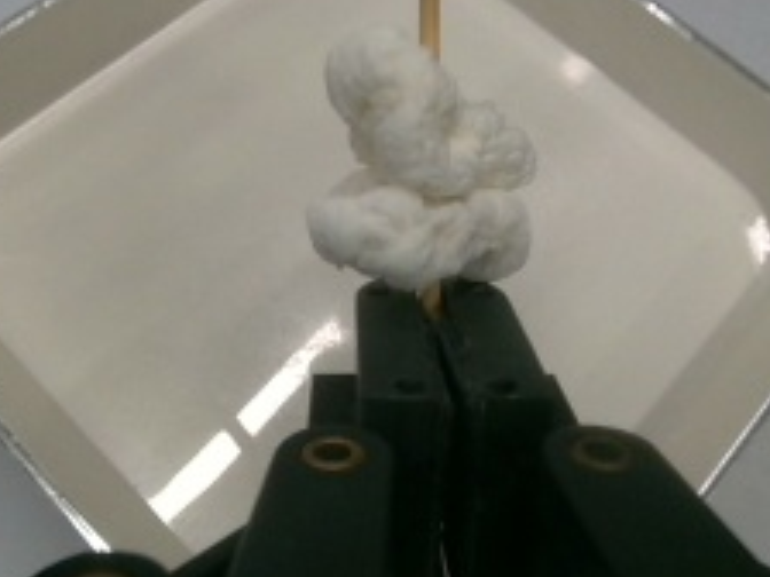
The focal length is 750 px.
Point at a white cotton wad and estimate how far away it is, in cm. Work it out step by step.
Location: (434, 142)
Edge pixels: (330, 54), (491, 188)
Size in the image = √((491 − 330)² + (188 − 54)²) = 209 px
True size ≈ 2.8 cm
Distance from the camera = focal length × true size ÷ size in the image = 750 × 2.8 ÷ 209 = 10.0 cm
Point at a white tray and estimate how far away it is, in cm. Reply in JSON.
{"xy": [87, 180], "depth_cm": 15.1}
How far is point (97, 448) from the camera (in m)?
0.131
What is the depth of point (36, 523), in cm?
12.8
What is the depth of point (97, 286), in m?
0.143
